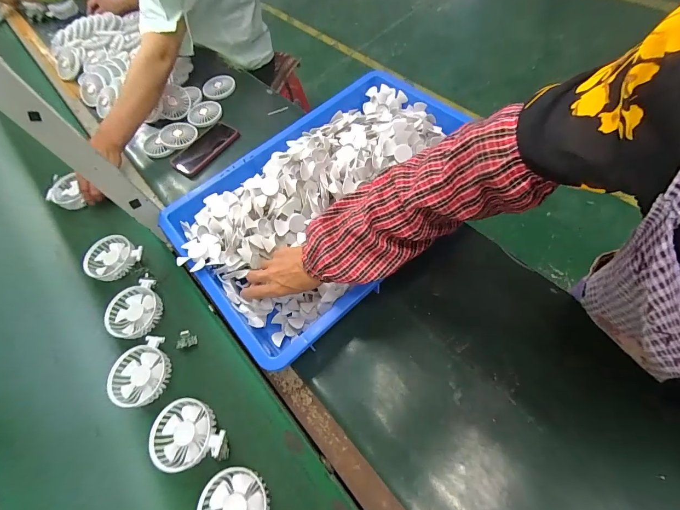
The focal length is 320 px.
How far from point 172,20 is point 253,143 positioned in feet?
1.048

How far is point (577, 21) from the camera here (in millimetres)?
1624

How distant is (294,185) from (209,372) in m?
0.340

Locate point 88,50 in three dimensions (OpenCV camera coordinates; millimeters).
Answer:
(-732, -597, 953)

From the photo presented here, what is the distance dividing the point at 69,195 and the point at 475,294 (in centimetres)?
85.0

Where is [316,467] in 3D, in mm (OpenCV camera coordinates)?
(-32, 293, 448)

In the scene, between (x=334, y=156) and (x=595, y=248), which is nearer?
(x=334, y=156)

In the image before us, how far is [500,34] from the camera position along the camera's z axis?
179.9 cm

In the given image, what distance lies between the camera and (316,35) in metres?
2.162

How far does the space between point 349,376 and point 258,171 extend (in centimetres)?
42.6

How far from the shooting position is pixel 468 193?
0.315 meters

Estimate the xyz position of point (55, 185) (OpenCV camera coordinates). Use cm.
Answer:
(-62.3, -15.3, 72.0)

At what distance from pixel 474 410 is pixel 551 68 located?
6.088 feet

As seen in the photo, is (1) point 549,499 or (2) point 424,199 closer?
(2) point 424,199

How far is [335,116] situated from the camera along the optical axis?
0.676 m

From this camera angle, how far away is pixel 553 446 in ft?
1.368

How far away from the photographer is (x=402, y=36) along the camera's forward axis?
6.655 feet

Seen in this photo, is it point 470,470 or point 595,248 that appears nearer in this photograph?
point 470,470

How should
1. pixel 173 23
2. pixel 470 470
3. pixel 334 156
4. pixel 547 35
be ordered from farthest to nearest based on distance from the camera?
1. pixel 547 35
2. pixel 173 23
3. pixel 334 156
4. pixel 470 470

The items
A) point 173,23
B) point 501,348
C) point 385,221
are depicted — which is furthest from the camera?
point 173,23

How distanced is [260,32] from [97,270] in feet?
2.897

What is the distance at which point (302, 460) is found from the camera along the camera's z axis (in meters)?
0.451

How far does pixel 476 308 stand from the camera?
521mm
